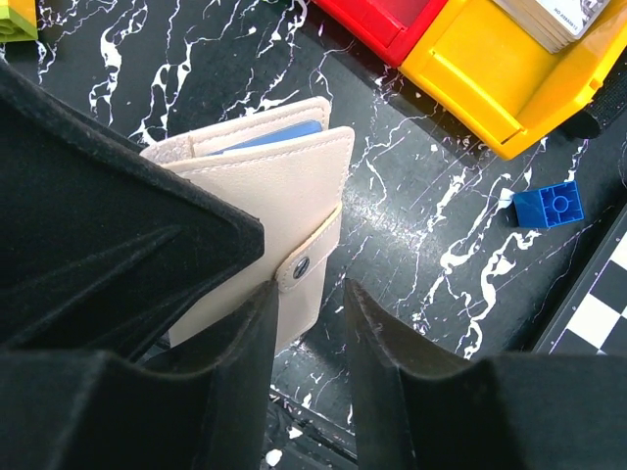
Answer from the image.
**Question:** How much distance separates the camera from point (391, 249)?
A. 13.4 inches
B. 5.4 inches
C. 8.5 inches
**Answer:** A

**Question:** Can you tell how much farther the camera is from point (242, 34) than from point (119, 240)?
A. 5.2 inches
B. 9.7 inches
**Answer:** B

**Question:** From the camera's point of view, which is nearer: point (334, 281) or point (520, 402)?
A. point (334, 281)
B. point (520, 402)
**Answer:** B

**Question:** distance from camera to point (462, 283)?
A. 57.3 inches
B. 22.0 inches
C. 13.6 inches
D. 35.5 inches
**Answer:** C

